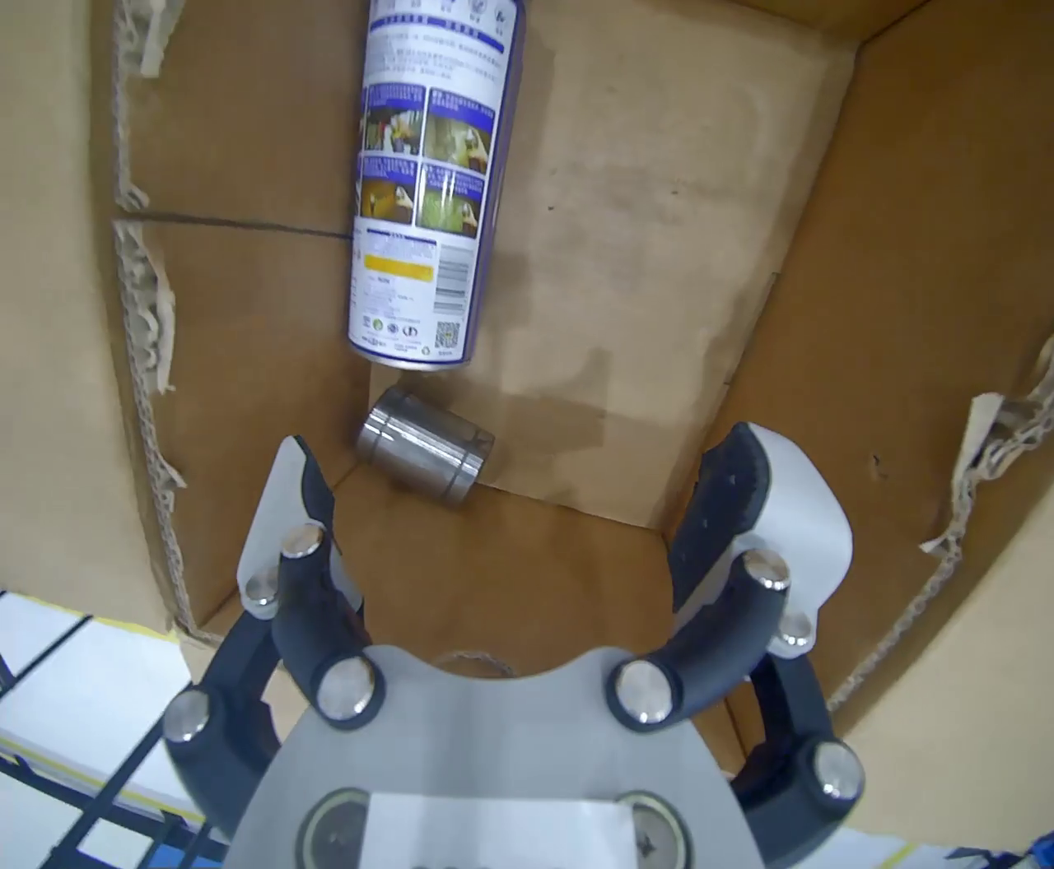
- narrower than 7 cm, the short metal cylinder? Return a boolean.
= True
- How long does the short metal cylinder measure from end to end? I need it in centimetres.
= 7
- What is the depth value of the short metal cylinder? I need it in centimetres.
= 22
